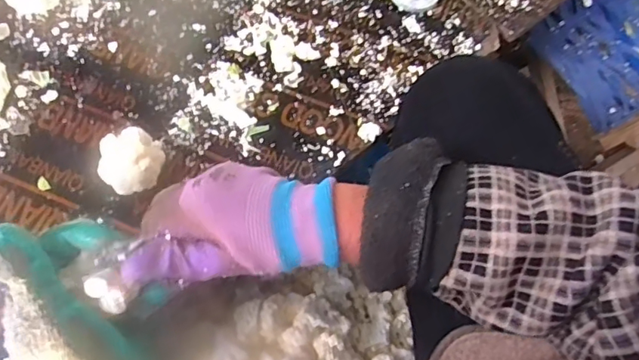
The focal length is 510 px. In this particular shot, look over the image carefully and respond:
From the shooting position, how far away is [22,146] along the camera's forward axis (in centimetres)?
52.8

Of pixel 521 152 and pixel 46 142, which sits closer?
pixel 521 152

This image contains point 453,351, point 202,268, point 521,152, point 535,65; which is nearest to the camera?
point 202,268

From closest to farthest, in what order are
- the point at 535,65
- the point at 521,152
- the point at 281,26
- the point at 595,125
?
the point at 521,152 < the point at 281,26 < the point at 595,125 < the point at 535,65

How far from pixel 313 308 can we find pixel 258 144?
206 mm

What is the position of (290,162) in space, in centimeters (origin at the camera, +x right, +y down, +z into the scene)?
(-2.9, -1.8, 51.8)

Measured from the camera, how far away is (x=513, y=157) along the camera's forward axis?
1.574 ft

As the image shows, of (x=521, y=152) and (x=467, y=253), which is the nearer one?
(x=467, y=253)

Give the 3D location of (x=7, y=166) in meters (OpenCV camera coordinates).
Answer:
(-0.308, -0.013, 0.518)

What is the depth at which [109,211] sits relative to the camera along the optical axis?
0.50m

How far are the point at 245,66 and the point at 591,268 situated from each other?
394 millimetres

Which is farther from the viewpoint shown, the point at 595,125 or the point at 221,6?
the point at 595,125

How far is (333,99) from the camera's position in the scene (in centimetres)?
54.9

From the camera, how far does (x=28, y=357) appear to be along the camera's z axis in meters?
0.30

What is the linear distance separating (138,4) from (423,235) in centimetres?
45.1

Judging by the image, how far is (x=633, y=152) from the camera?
927 millimetres

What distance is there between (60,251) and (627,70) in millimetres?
719

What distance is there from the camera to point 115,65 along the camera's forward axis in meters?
0.57

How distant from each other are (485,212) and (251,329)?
330mm

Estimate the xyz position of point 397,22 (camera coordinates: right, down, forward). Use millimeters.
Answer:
(91, -183, 594)

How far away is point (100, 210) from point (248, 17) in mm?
269

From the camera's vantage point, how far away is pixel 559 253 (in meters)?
0.33

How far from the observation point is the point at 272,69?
1.833 feet
